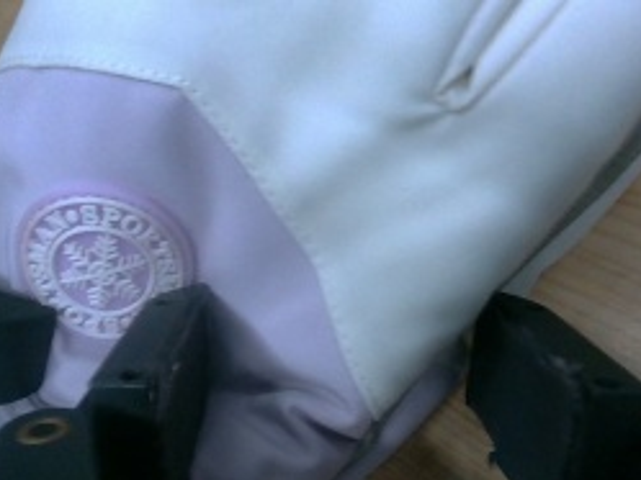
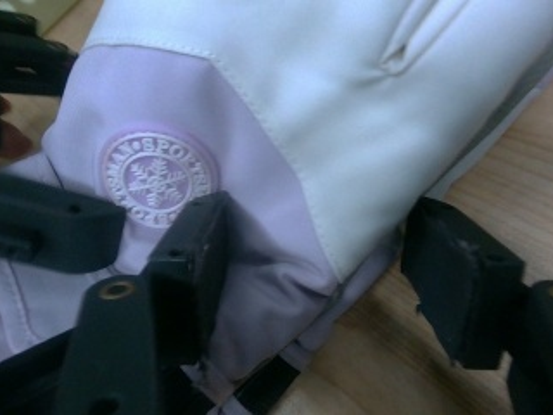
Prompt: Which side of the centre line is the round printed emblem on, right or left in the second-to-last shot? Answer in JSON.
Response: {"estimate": "left"}

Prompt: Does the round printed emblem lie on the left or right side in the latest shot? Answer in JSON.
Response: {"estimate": "left"}

